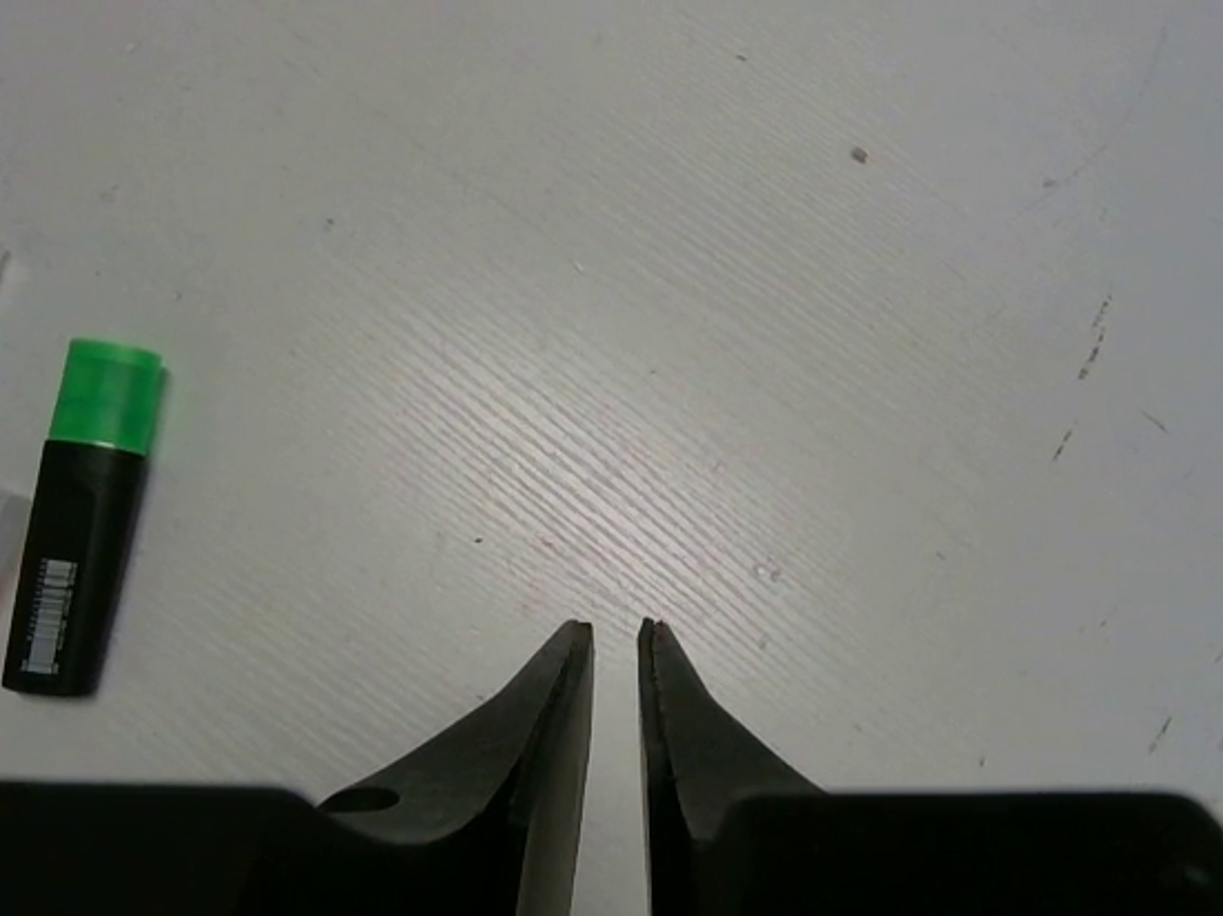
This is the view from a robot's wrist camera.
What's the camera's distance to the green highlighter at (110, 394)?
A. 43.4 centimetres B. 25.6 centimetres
B
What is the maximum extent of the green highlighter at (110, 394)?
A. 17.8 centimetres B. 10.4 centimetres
B
